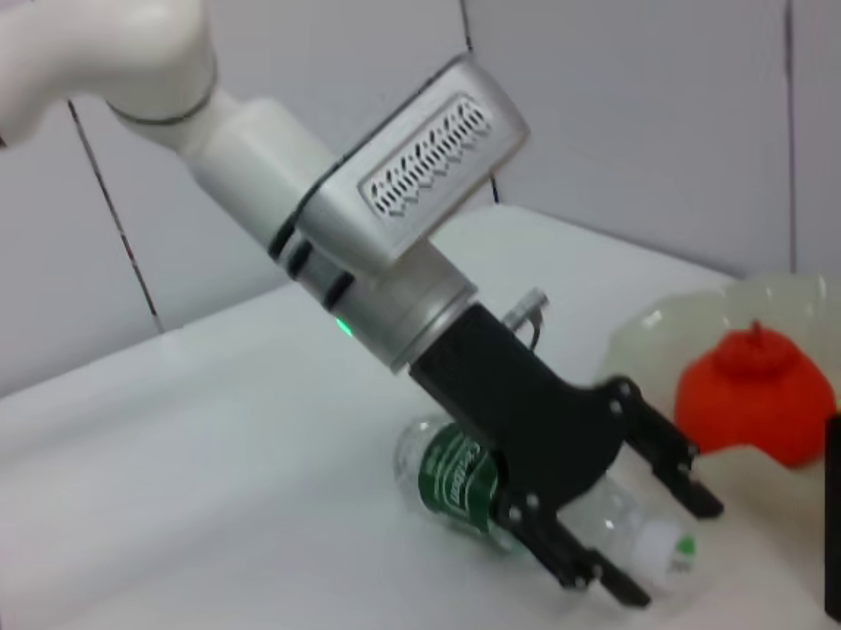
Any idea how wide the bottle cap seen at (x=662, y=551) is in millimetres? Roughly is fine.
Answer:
29mm
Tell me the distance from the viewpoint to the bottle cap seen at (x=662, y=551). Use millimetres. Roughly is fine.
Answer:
420mm
